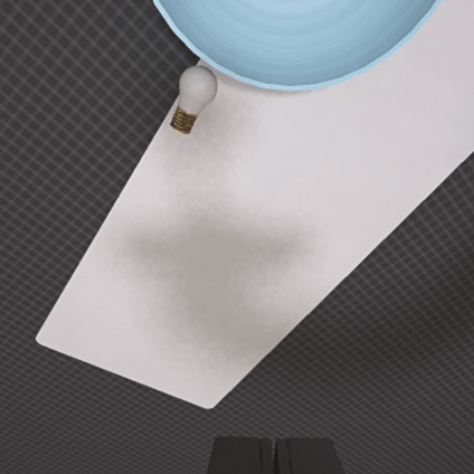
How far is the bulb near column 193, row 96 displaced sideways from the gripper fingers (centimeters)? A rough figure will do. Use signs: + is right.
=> -3
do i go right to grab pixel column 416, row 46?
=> yes
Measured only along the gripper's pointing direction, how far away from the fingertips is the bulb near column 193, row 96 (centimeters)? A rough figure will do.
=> 27
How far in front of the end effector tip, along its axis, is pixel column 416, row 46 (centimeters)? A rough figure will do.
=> 30
